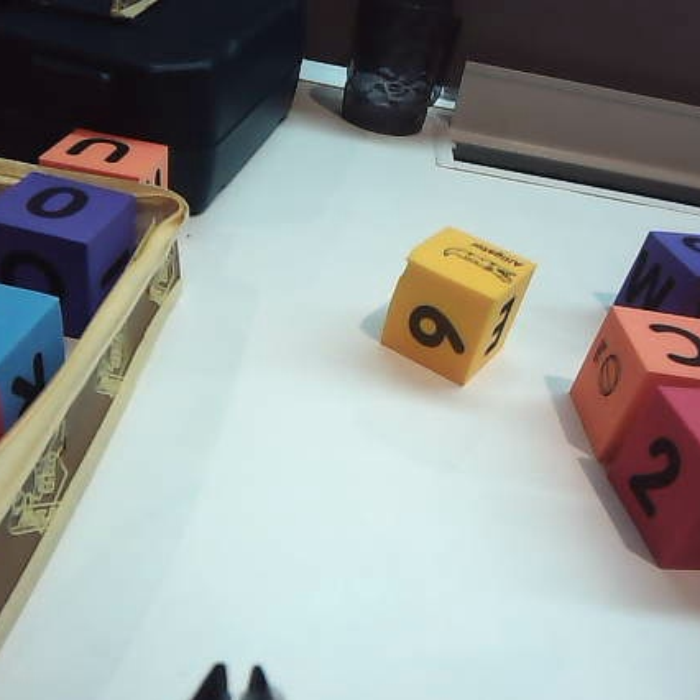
Distance between the dark case @ [198, 74] and the yellow cube @ [464, 286] please
I need it in cm.

19.2 cm

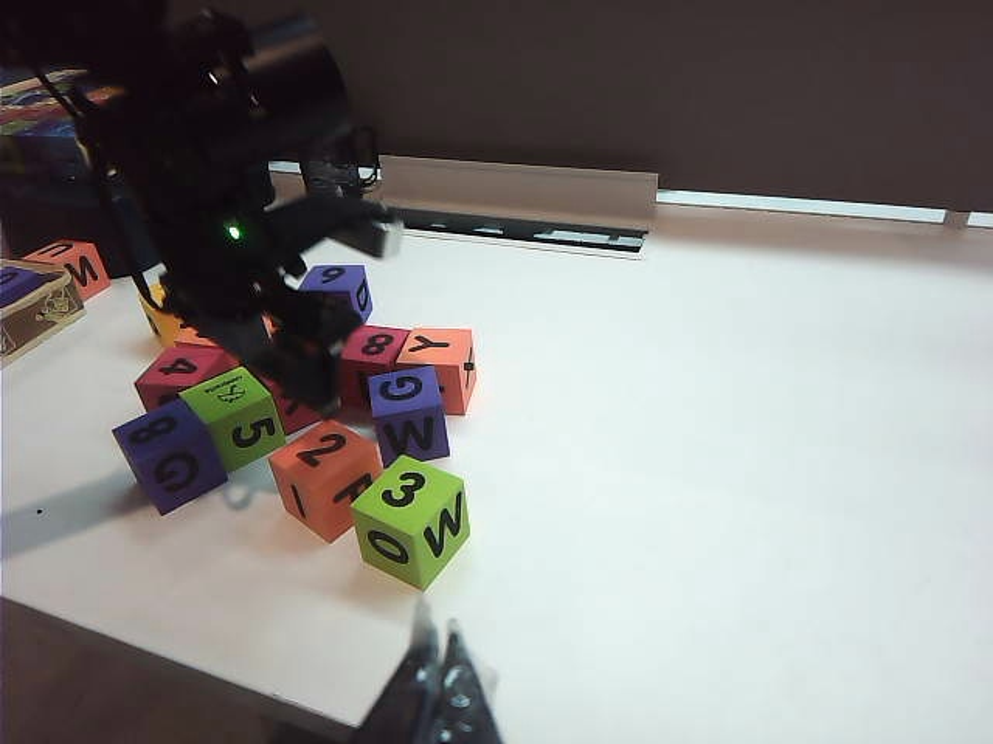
Distance between the orange cube @ [446, 349] and the orange block @ [321, 471] please
I need it in cm.

15.0 cm

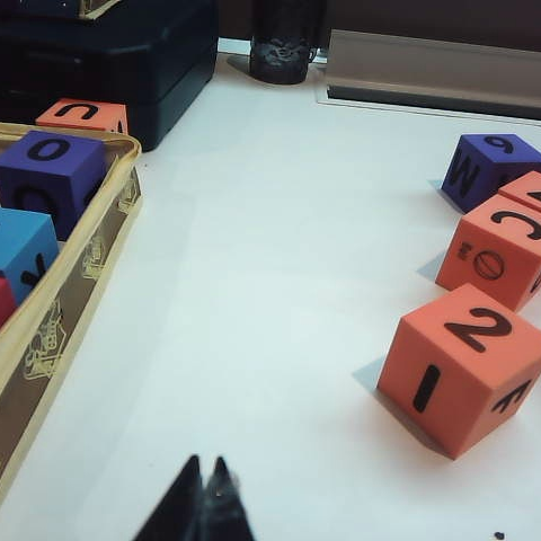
Distance between the orange block @ [467, 360] and the dark case @ [144, 56] please
I need it in cm.

33.0 cm

